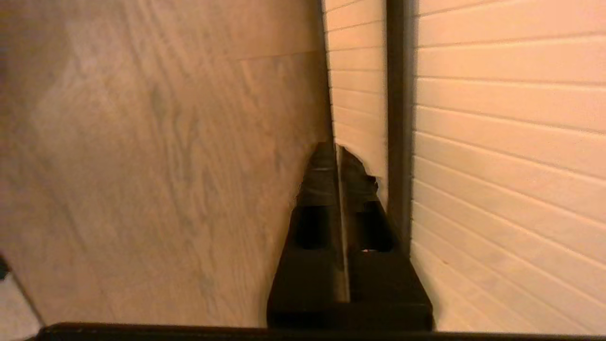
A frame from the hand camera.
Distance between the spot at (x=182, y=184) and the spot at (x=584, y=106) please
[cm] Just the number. 45.5
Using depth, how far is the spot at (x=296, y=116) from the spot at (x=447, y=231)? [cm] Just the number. 32.6
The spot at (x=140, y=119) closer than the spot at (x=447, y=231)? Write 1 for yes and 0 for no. 0
